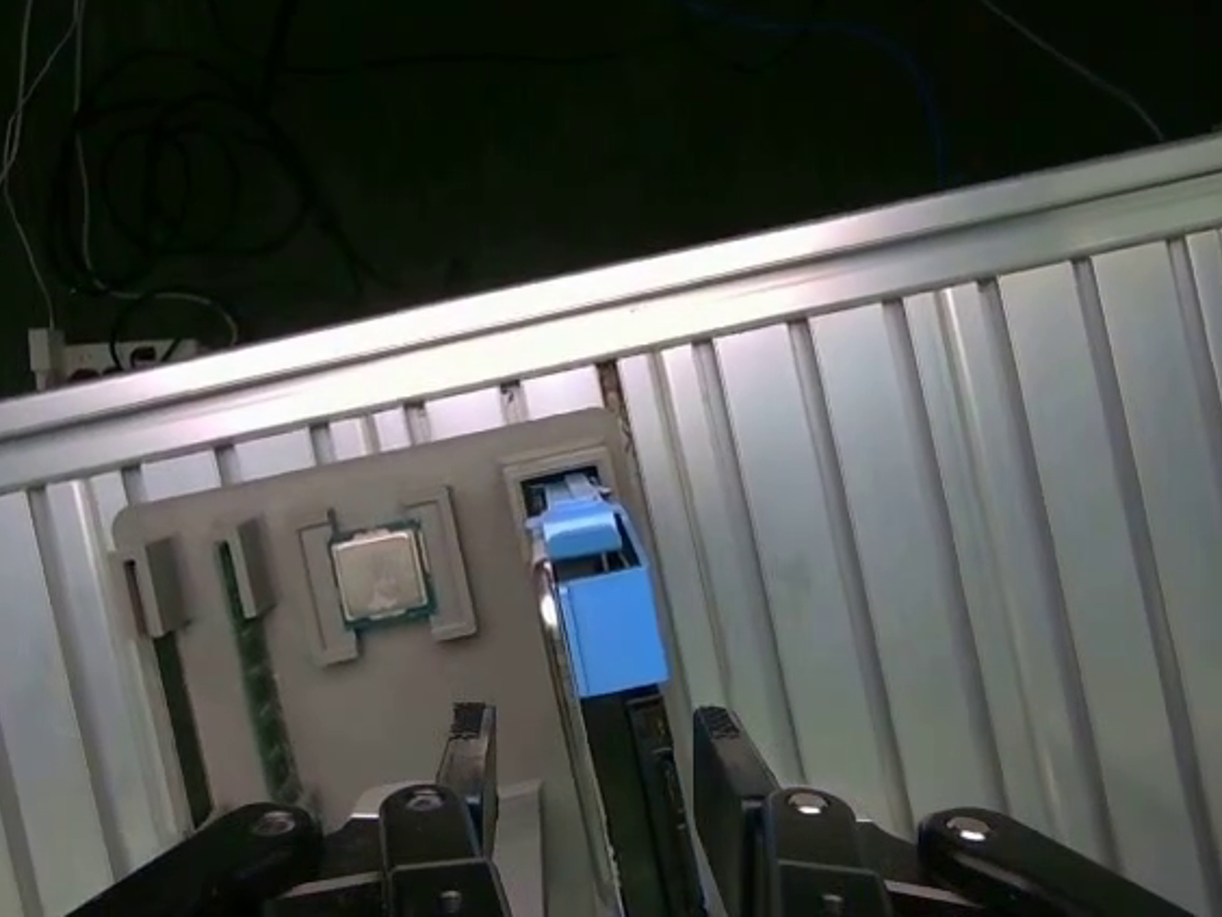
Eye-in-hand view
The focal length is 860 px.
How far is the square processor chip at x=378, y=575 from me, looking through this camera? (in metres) 0.329
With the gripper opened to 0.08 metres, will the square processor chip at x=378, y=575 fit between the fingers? Yes.
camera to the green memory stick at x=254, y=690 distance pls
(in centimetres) 32.1
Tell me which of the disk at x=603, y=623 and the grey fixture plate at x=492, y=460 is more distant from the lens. grey fixture plate
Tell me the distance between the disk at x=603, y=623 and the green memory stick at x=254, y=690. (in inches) 7.4
